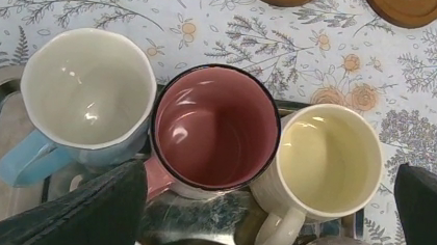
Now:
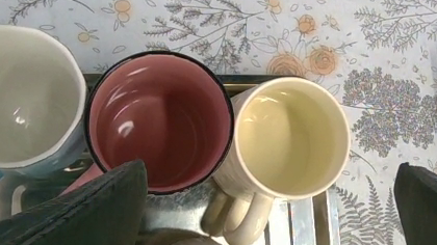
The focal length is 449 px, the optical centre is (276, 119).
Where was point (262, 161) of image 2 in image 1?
[298, 181]
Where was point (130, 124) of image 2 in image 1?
[184, 131]
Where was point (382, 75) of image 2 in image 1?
[419, 117]
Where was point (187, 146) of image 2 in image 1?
[230, 160]
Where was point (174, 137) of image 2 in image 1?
[219, 150]
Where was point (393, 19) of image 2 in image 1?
[434, 67]
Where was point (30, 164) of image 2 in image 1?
[100, 148]
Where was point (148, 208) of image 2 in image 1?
[187, 212]
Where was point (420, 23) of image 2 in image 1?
out of view
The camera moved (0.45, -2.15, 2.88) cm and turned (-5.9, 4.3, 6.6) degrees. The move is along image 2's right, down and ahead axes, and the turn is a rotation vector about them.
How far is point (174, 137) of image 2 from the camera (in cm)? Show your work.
Match in image 1: (219, 150)
Lens distortion: small
With the camera's turn undone = (219, 150) rotated by (5.9, -4.3, -6.6) degrees = (186, 112)
Shift in y = 112 - 137 = -25 px
Pixels from centre = 112 - 119 = -7 px
Depth = (focal length * move down - pixels from centre * move ahead) / shift = (449 * (-2.15) - (-7) * 2.88) / (-25) = (-965.35 - (-20.16)) / (-25) = -945.19 / (-25) = 37.8 cm
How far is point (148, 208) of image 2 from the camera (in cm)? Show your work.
Match in image 1: (187, 212)
Lens distortion: small
With the camera's turn undone = (187, 212) rotated by (5.9, -4.3, -6.6) degrees = (162, 177)
Shift in y = 177 - 208 = -31 px
Pixels from centre = 177 - 119 = 58 px
Depth = (focal length * move down - pixels from centre * move ahead) / shift = (449 * (-2.15) - 58 * 2.88) / (-31) = (-965.35 - 167.04) / (-31) = -1132.39 / (-31) = 36.5 cm
